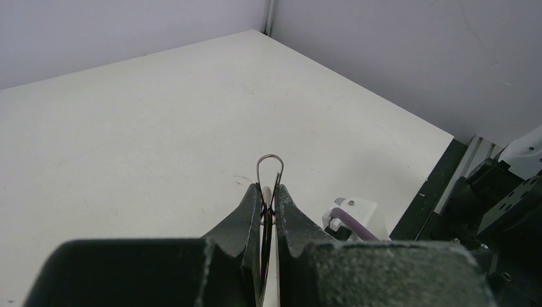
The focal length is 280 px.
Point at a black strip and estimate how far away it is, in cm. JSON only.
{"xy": [424, 203], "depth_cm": 50.9}
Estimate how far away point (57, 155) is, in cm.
44.8
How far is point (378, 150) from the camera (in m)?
0.589
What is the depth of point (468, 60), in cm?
64.2
